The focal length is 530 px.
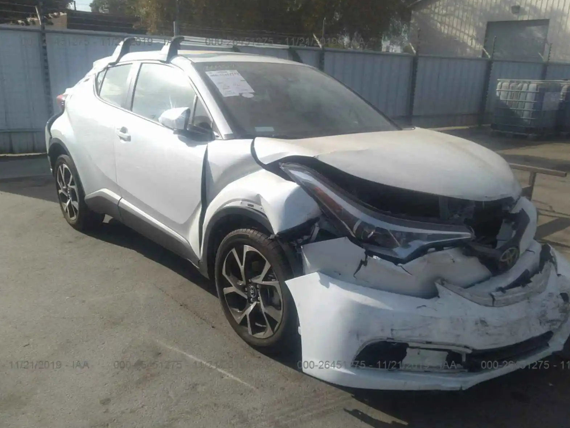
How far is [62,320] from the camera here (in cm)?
356

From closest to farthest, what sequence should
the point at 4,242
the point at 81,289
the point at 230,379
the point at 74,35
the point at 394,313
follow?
the point at 394,313 → the point at 230,379 → the point at 81,289 → the point at 4,242 → the point at 74,35

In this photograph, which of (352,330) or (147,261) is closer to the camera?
(352,330)

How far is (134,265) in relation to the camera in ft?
14.8

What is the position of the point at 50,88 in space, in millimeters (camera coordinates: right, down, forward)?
(-4219, -2252, 9697)

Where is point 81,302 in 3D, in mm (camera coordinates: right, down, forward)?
(-1466, 640, 3823)

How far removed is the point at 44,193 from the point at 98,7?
43989mm

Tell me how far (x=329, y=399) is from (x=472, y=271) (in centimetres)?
101

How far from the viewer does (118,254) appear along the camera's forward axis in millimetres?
4763

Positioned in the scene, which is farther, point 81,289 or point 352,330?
point 81,289

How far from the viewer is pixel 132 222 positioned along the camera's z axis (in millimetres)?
4204

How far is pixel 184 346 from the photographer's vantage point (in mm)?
3273

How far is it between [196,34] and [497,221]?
1614 cm

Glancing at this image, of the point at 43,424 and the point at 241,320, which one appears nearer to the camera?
the point at 43,424

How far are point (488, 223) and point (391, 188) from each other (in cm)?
66

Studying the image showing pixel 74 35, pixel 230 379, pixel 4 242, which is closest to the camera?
pixel 230 379

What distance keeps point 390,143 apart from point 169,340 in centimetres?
184

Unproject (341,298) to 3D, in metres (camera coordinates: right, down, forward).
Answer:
(0.26, 0.39, 2.47)

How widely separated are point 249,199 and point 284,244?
358mm

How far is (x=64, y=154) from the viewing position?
5.15 meters

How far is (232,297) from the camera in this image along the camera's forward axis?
3284 millimetres

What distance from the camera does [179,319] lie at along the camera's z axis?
3.60 m

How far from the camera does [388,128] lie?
4.01 meters
